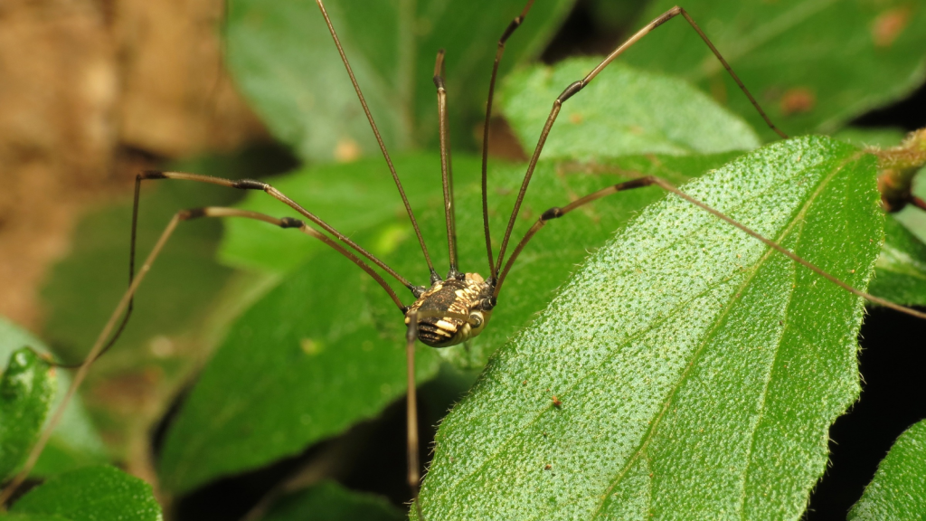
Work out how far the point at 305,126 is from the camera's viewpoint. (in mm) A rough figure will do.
85
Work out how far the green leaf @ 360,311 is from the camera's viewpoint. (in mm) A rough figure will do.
62
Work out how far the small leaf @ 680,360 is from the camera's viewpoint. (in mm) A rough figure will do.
44
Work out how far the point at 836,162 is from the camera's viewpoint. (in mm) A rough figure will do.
47
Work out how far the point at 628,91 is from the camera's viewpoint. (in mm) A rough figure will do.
62
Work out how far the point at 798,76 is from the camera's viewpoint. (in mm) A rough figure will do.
73
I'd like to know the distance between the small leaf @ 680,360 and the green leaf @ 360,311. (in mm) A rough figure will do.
24
